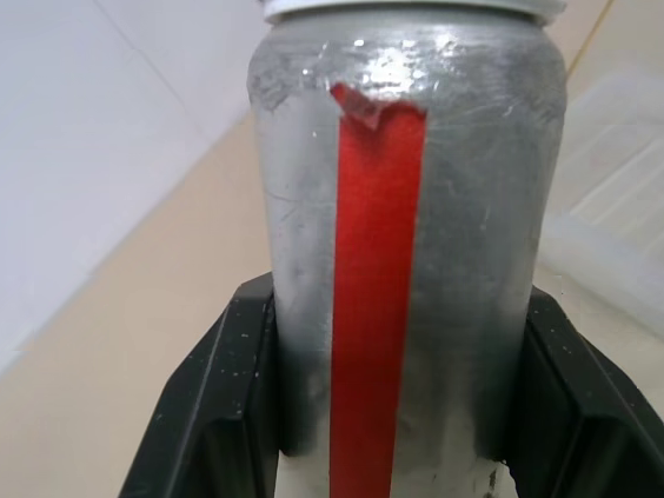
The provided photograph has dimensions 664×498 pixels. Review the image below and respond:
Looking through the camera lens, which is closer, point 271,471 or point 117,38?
point 271,471

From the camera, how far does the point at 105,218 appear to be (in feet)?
1.578

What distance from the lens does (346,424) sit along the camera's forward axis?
2.61 inches

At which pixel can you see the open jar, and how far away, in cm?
[405, 210], 5.6 cm

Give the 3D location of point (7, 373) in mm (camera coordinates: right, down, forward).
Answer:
(-310, 120, 438)

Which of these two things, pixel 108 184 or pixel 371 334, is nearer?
pixel 371 334

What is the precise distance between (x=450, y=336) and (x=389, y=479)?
0.026m

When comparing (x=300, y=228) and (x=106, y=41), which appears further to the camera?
(x=106, y=41)

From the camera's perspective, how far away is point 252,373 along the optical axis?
0.203ft

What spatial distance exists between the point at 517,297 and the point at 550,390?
0.044ft

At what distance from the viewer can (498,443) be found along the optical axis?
7.3 centimetres

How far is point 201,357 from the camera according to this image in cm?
6.6

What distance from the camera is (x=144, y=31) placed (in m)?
0.487

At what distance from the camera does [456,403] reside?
65 mm

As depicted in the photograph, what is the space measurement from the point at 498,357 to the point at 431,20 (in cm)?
4.5

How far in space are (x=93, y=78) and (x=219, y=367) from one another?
1.616 ft

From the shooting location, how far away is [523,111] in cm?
5.6

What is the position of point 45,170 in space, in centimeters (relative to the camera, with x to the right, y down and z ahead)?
(-27.5, -7.6, 44.3)
